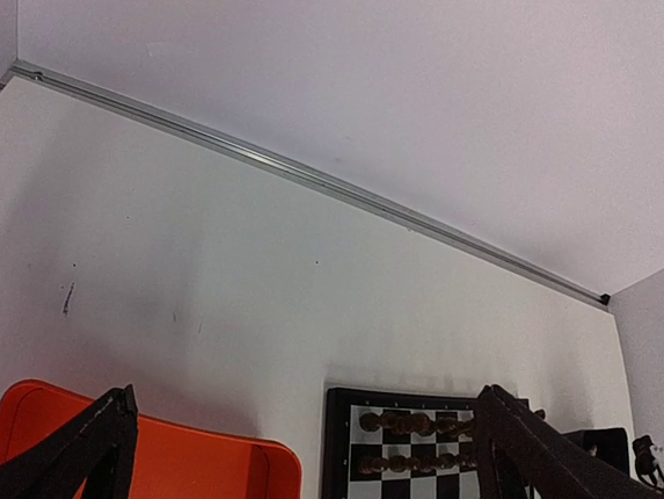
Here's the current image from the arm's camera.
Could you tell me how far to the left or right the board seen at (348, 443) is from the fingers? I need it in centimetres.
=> 3.4 cm right or so.
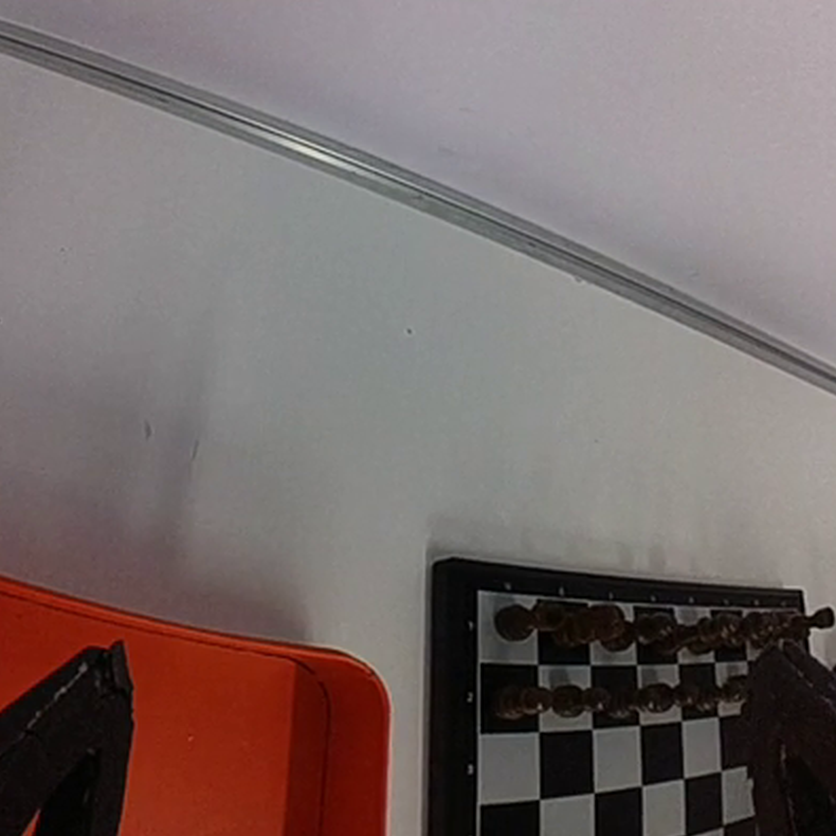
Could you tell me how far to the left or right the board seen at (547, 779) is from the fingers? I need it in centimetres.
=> 4.8 cm right or so.
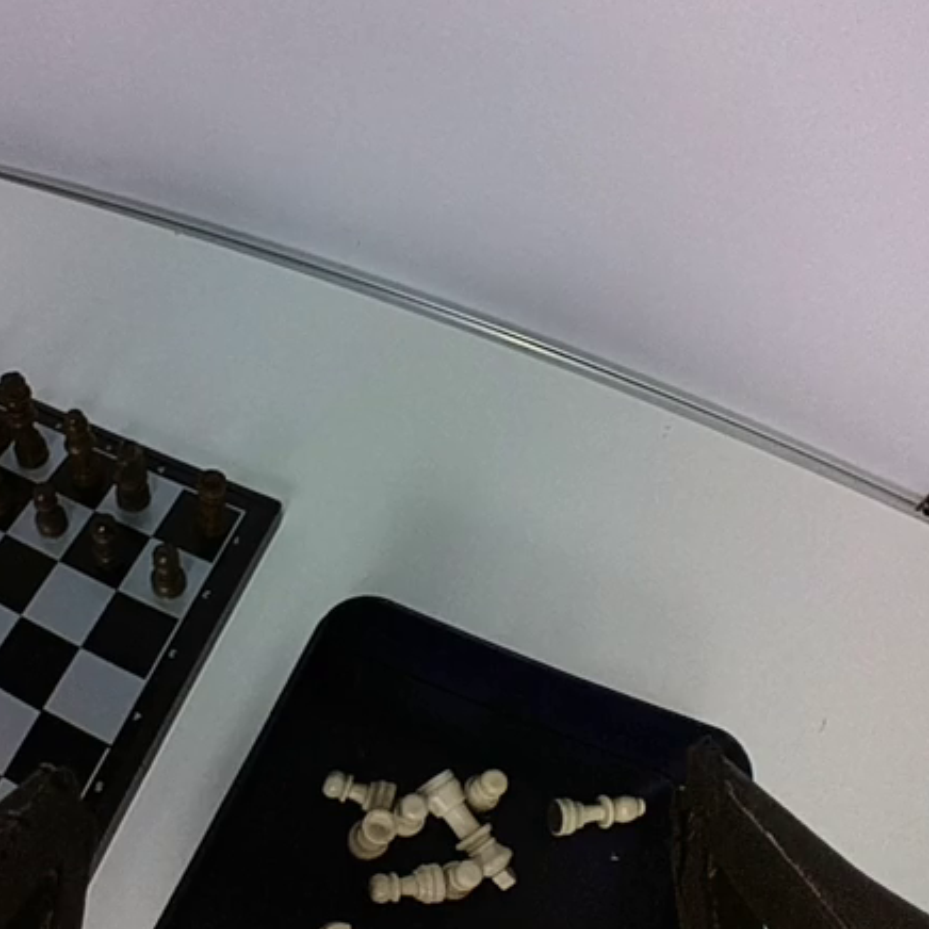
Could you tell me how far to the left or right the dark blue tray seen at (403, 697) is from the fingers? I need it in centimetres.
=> 1.2 cm right or so.
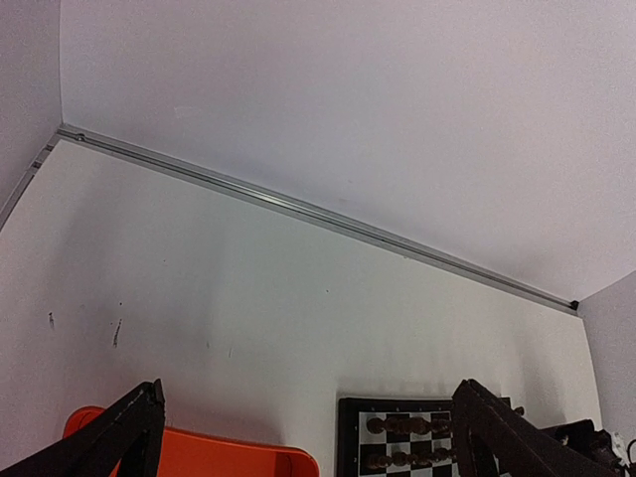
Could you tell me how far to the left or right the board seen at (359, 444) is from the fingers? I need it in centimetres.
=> 4.8 cm right or so.
